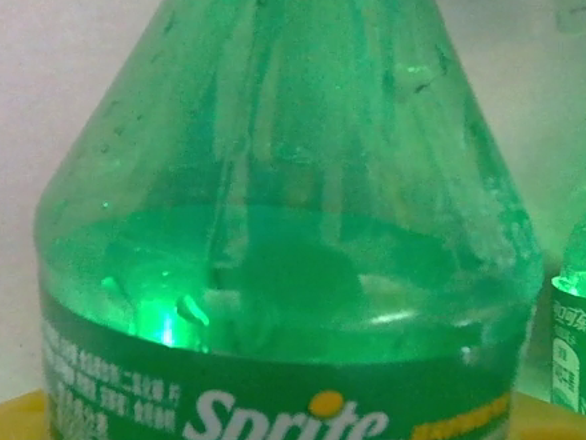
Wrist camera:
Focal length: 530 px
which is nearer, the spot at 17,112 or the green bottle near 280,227 The closer one is the green bottle near 280,227.
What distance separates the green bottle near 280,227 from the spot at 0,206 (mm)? approx 68mm
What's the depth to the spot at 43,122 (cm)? About 9.3cm.
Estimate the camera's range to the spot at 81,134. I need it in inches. 3.3in or so.
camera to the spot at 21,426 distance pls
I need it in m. Its depth is about 0.071m.
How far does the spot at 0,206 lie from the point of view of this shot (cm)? Close to 9.5cm.
